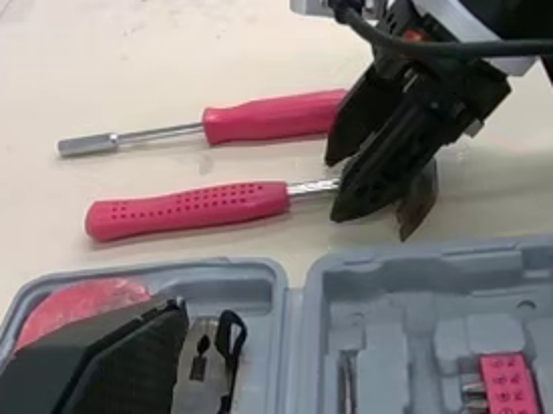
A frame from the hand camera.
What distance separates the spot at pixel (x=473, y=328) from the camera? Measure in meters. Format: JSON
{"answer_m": 0.296}

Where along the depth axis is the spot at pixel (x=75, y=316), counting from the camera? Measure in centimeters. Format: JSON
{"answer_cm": 33.4}

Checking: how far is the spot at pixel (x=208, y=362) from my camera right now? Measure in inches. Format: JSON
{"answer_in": 12.1}

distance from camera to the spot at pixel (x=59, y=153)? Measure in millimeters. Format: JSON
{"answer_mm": 495}

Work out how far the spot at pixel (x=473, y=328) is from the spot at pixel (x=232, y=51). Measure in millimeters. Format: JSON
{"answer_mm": 319}

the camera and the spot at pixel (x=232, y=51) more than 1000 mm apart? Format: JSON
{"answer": false}

